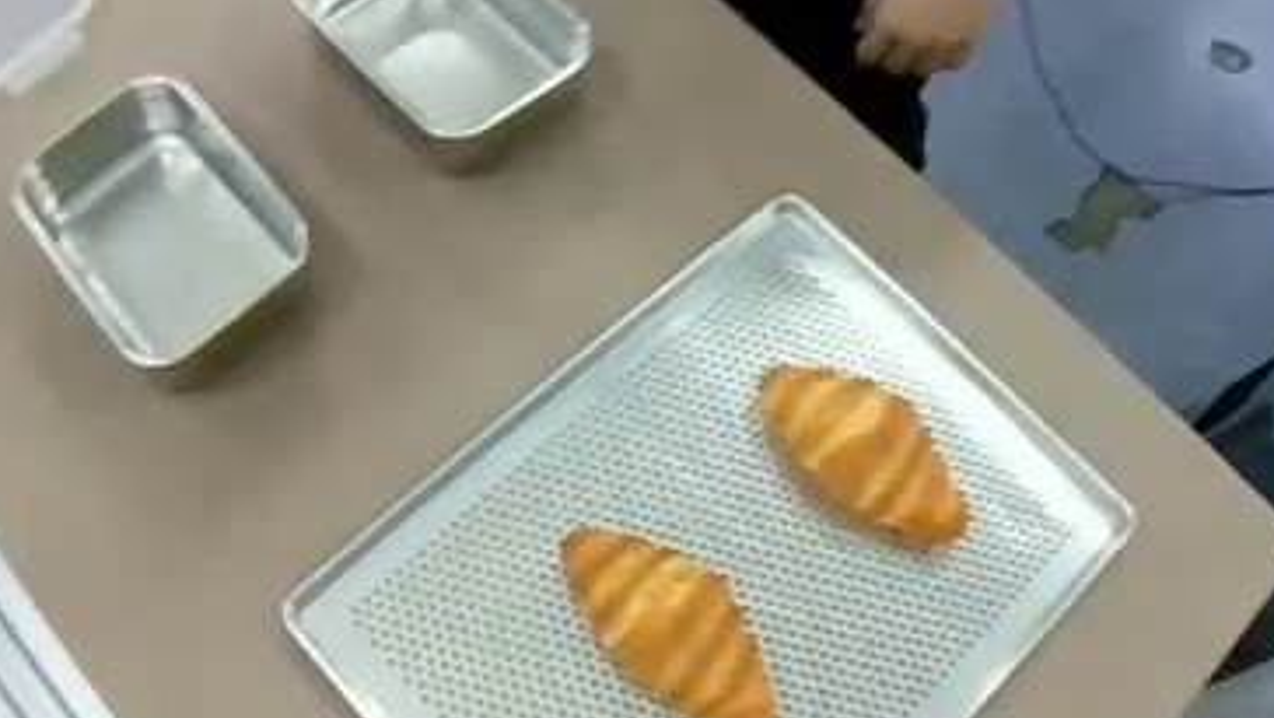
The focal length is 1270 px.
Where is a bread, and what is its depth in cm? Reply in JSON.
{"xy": [666, 618], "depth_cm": 64.1}
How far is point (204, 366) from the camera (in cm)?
66.5
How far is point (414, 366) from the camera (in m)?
0.71
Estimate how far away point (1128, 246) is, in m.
1.99
